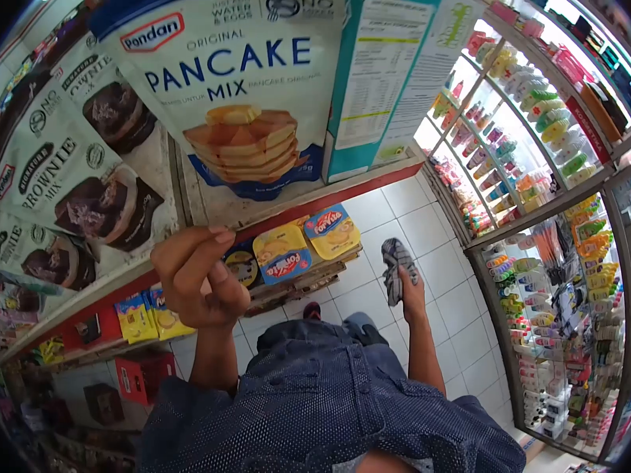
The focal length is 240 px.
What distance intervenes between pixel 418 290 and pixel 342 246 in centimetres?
21.6

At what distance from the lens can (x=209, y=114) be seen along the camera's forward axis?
4.43 inches

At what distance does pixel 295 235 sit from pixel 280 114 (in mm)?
392

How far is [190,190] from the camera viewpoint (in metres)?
0.209

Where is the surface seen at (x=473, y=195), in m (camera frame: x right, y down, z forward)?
(1.025, -0.264, 1.317)

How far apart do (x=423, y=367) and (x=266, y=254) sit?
1.362 feet

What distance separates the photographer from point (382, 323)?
1.256 meters

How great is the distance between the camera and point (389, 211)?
1508 millimetres

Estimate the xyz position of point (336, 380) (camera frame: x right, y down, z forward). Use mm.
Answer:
(25, 175, 256)

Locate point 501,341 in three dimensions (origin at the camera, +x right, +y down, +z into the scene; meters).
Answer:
(1.331, 0.760, 1.228)

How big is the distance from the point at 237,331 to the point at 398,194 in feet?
4.512

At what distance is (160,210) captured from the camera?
202 millimetres

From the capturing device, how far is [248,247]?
1.782ft

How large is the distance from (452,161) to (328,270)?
1.165 metres

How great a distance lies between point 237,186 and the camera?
0.616 feet

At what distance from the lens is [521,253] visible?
1.317m

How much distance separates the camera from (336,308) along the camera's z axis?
1.380m
